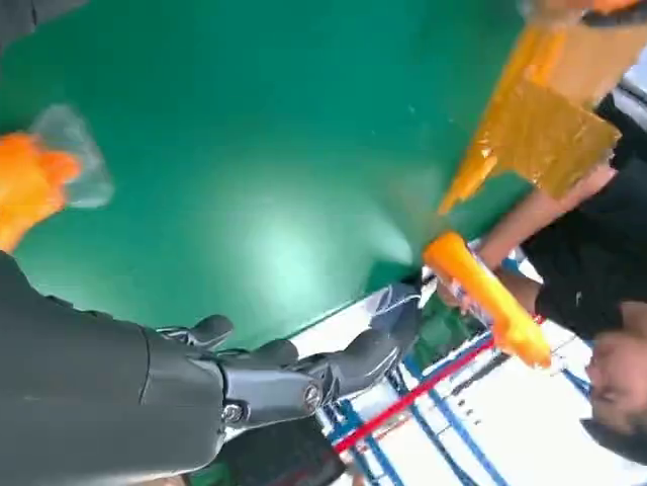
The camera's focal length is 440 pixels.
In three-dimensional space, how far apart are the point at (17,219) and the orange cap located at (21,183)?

Approx. 2.0 centimeters.

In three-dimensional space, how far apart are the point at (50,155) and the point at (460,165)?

Approx. 48.7 centimeters.

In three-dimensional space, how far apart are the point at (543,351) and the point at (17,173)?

Approx. 69.3 centimeters.

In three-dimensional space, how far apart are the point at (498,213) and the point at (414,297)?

Approx. 22.4 centimeters.

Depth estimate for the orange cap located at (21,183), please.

Approx. 21.3 centimeters.

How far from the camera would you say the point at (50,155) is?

Approx. 22.2 centimeters.

